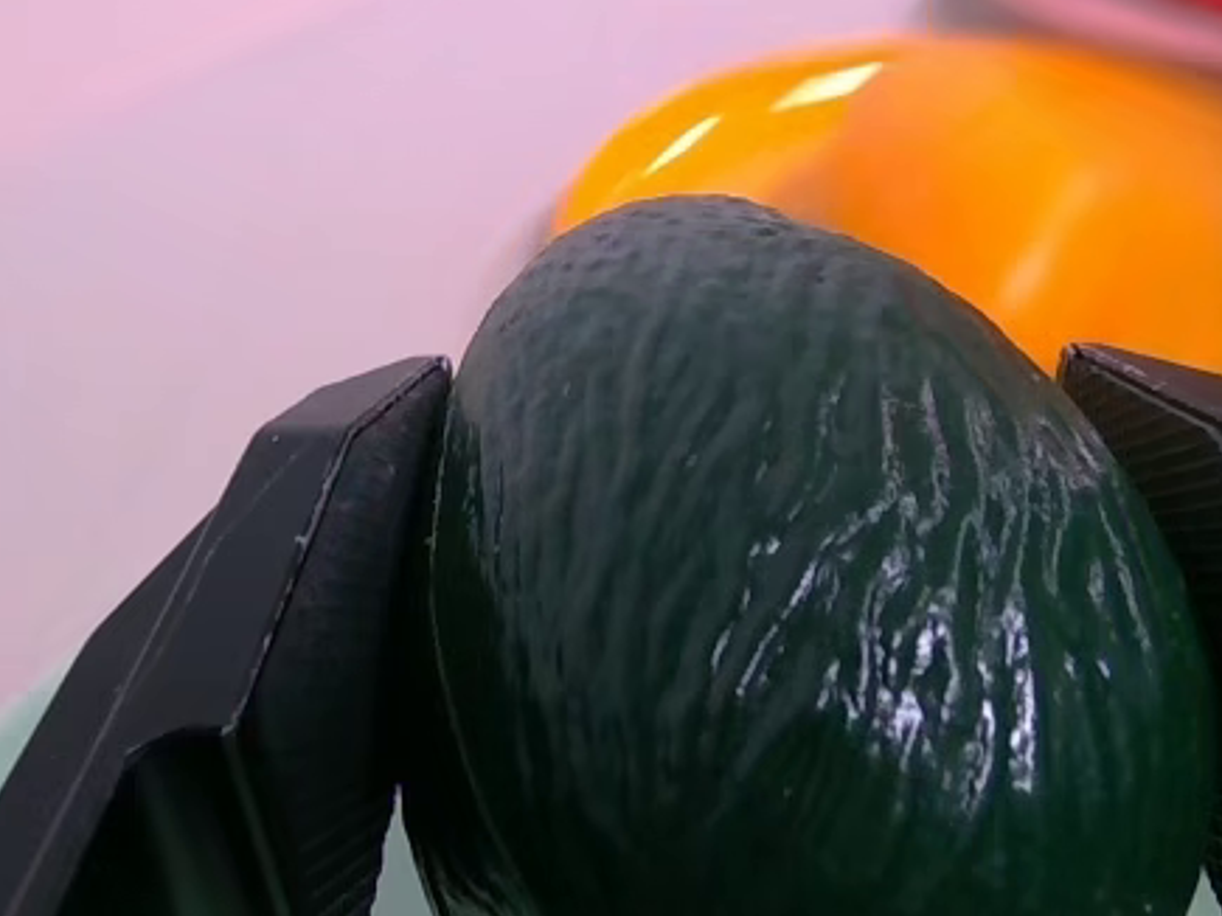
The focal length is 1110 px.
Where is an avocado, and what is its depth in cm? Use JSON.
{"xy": [816, 664], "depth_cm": 5.9}
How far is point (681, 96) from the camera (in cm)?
31.6
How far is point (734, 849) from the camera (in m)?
0.058
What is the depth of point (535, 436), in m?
0.073
